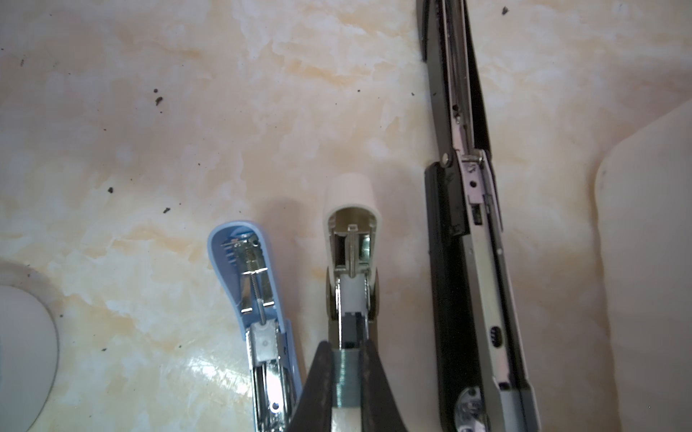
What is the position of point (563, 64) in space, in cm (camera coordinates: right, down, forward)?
(15.9, -10.4, 17.6)

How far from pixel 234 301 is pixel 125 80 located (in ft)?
0.594

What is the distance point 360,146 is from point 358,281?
86mm

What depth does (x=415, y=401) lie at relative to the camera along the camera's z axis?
133mm

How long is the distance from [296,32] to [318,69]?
0.119 ft

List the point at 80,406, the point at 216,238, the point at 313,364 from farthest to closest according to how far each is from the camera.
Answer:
the point at 80,406
the point at 216,238
the point at 313,364

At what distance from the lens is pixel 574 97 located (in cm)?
17.0

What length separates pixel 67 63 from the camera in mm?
183

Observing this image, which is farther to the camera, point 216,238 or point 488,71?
point 488,71

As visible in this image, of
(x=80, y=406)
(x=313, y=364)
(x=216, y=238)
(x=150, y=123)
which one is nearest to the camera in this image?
(x=313, y=364)

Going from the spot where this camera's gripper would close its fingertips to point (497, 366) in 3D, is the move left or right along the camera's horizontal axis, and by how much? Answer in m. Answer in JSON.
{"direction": "right", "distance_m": 0.070}

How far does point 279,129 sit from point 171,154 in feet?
0.247

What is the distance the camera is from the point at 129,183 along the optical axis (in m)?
0.162

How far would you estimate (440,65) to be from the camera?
0.149 metres

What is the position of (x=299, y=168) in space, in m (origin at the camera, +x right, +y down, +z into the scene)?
(-0.030, -0.030, 0.162)

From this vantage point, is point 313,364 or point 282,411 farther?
point 282,411

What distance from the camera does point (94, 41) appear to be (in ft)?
0.611

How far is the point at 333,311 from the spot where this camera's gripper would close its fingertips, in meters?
0.032

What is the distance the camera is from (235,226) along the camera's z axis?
0.113m

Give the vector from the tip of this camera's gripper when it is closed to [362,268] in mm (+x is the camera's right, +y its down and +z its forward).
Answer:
(10, -27, 24)

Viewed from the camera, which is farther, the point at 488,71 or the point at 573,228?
the point at 488,71

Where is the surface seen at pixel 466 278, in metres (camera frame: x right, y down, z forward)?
(0.063, 0.030, 0.124)

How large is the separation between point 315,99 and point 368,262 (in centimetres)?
12.0

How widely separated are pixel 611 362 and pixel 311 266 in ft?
0.580

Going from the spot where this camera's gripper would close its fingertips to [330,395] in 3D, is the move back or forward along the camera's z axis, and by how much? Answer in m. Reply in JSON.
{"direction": "back", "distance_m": 0.025}

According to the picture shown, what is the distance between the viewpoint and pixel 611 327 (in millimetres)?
134

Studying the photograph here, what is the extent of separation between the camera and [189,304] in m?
0.145
